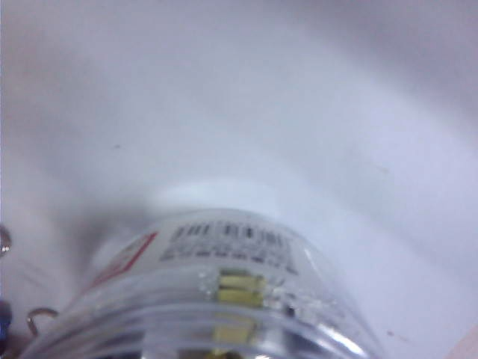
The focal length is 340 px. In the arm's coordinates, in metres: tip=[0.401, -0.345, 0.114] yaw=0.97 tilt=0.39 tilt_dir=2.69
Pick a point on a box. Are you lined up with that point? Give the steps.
Box: pixel (223, 299)
Going straight down, the gripper lands at: (224, 276)
Offset right in the image ≈ 0.005 m
Offset up in the image ≈ 0.013 m (measured parallel to the ground, though from here the point appears below the landing spot)
Image right, in the arm's axes = (cos(yaw), sin(yaw)) = (cos(0.97), sin(0.97)) = (0.565, 0.825)
Image up, in the arm's axes = (-sin(yaw), cos(yaw)) = (-0.825, 0.565)
Move = offset right · image right + offset up · image up = 0.005 · (0.565, 0.825) + 0.013 · (-0.825, 0.565) = (-0.008, 0.011) m
New position = tip + move = (0.401, -0.345) + (-0.008, 0.011) = (0.393, -0.334) m
Length of the move = √((-0.008)² + 0.011²) = 0.014 m
Lined up (within 0.02 m)? 0.014 < 0.02, so yes
